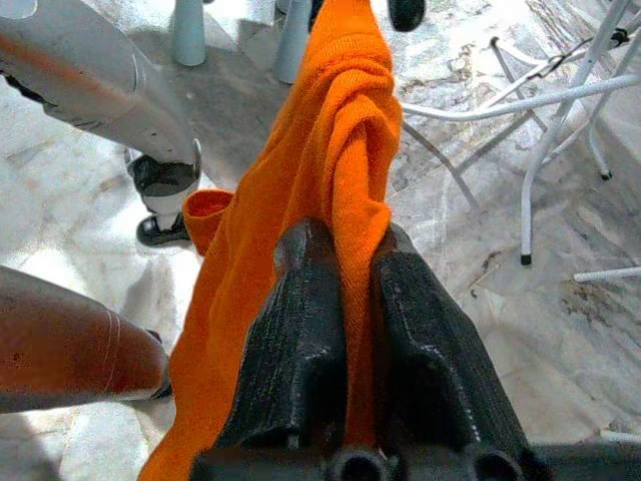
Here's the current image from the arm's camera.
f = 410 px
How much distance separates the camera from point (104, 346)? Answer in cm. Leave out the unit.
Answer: 31.7
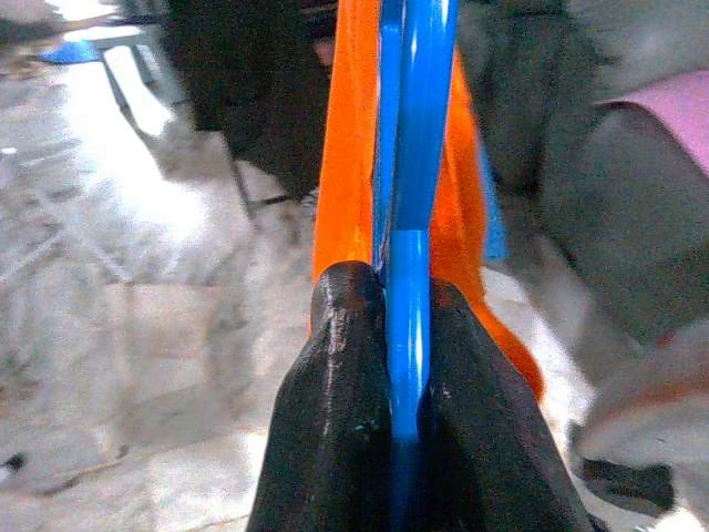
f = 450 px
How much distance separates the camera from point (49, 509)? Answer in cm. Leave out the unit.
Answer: 80.5
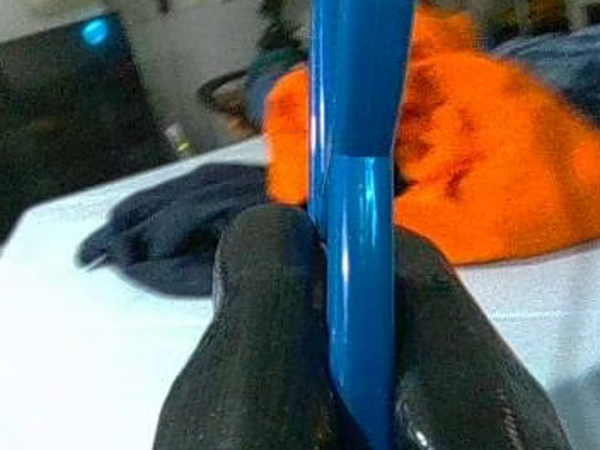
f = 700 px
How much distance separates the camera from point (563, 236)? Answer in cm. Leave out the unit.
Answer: 40.2
